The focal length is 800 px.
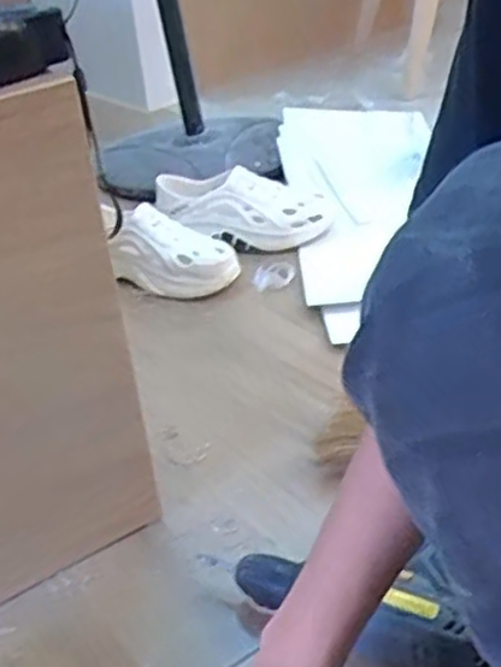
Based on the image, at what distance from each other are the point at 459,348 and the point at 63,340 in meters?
0.420

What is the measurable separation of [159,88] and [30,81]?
1.401 meters

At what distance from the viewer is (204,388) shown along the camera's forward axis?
0.881 m

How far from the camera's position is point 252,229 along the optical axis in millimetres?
1150

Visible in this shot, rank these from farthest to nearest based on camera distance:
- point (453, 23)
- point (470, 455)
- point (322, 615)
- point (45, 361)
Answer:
1. point (453, 23)
2. point (45, 361)
3. point (322, 615)
4. point (470, 455)

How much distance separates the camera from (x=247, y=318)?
1.010m

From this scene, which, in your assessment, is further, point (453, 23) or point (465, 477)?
point (453, 23)

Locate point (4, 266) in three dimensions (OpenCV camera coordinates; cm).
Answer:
(-16.2, -4.4, 52.6)

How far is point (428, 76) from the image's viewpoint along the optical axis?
1.671 meters

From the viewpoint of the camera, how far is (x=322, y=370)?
2.927ft

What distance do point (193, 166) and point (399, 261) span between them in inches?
49.91

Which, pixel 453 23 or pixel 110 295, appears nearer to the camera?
pixel 110 295

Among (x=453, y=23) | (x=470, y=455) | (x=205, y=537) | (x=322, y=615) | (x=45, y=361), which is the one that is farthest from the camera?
(x=453, y=23)

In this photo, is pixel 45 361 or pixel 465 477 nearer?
pixel 465 477

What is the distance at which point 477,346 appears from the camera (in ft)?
0.648

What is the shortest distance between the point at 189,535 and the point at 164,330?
35.9cm

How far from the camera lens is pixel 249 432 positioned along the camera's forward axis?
803mm

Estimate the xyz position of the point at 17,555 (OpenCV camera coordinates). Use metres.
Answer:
(-0.185, 0.176, 0.615)

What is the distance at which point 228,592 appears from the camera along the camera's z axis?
62.3 centimetres

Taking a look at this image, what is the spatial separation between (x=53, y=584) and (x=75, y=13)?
3.761ft

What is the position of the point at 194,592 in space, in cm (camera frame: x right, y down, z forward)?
(-4.5, 20.8, 62.5)

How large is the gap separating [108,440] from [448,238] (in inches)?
18.24

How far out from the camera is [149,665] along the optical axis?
1.865 ft
